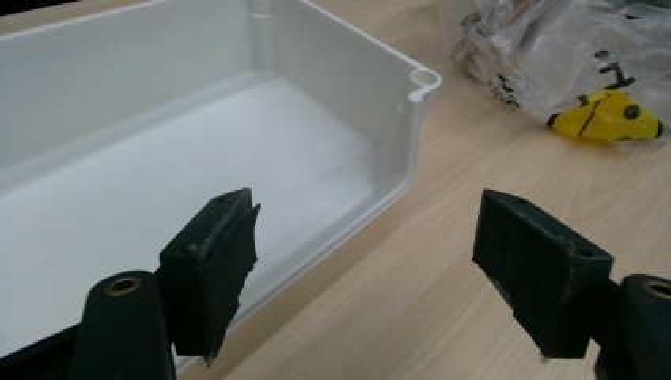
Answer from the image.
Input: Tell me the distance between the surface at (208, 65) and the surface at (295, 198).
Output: 0.151 m
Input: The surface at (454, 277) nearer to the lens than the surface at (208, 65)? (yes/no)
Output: yes
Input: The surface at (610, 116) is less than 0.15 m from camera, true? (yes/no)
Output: no
